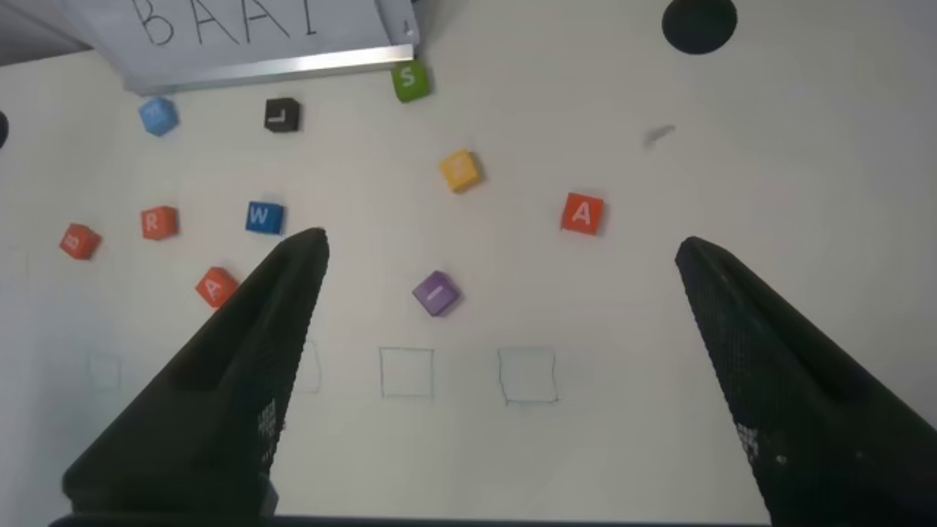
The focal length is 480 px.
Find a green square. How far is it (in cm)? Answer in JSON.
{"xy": [412, 81], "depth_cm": 43.8}
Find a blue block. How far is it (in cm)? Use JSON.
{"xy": [265, 212], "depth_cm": 46.3}
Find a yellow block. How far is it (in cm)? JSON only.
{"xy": [457, 167], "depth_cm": 42.3}
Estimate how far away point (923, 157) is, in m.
0.359
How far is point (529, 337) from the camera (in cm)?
41.6
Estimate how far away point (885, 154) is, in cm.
36.4
